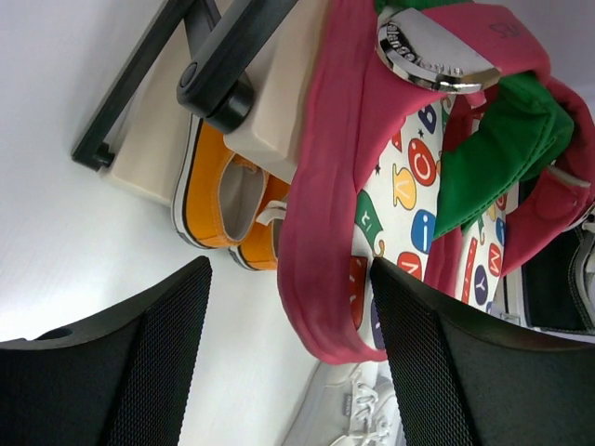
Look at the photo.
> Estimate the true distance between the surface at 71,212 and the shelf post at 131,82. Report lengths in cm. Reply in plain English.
Best guess: 12.5 cm.
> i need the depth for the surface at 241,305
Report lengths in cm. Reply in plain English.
43.1 cm or so.
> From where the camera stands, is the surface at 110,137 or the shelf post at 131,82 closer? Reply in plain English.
The closer one is the shelf post at 131,82.
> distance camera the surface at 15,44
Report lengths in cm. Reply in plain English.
About 28.3 cm.
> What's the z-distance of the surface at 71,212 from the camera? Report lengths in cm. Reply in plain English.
Somewhere near 31.0 cm.
